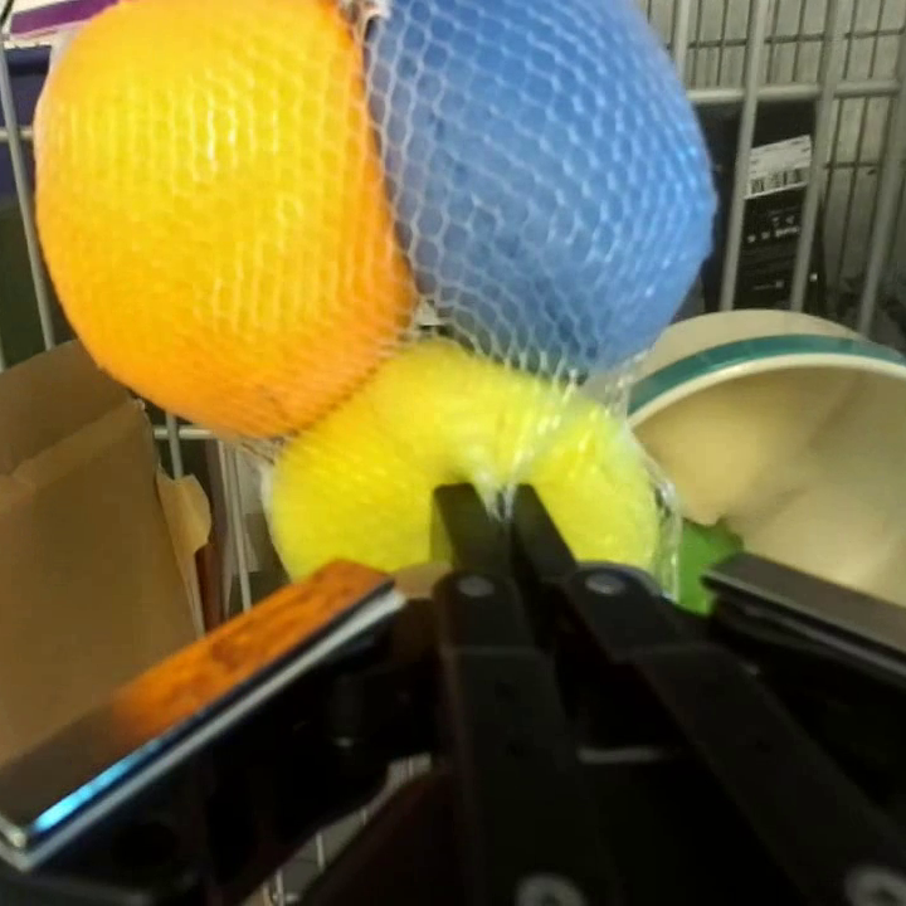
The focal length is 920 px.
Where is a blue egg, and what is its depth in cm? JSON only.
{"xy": [549, 174], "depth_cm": 14.7}
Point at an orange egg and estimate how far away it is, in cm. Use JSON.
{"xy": [213, 209], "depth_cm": 15.3}
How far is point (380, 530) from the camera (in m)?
0.170
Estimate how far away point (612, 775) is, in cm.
9.5
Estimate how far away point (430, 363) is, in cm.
16.9
